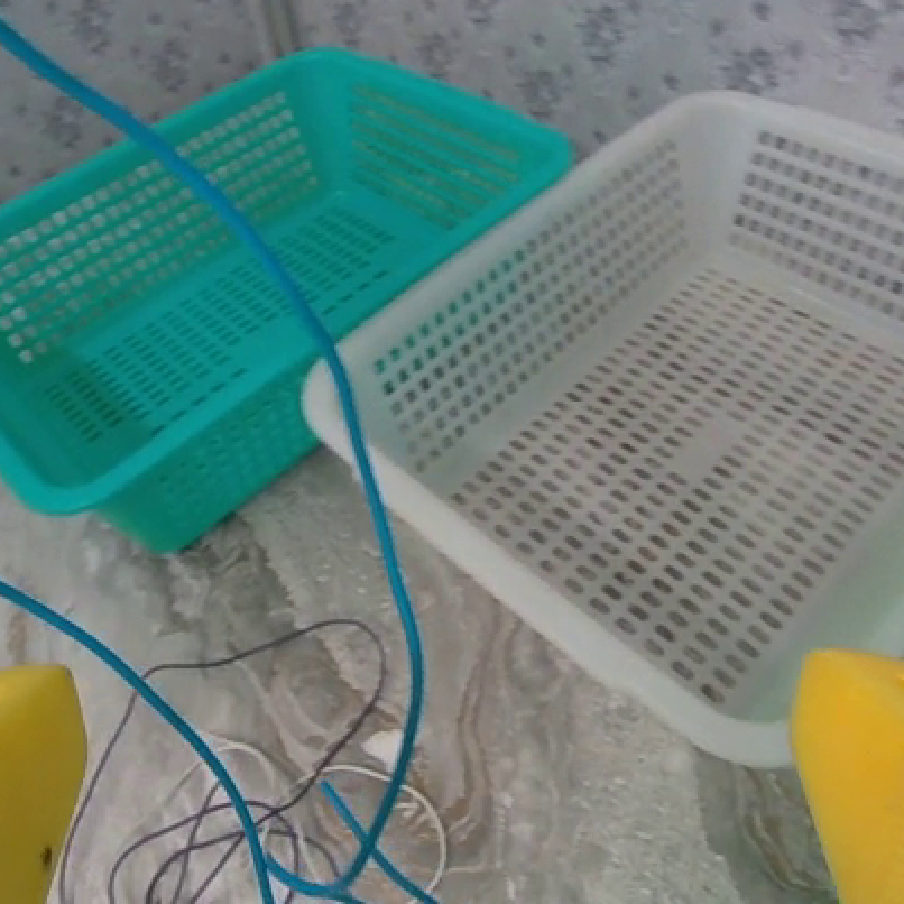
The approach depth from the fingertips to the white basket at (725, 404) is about 37 cm.
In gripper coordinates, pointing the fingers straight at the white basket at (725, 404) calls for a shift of 17 cm to the right and 16 cm down.
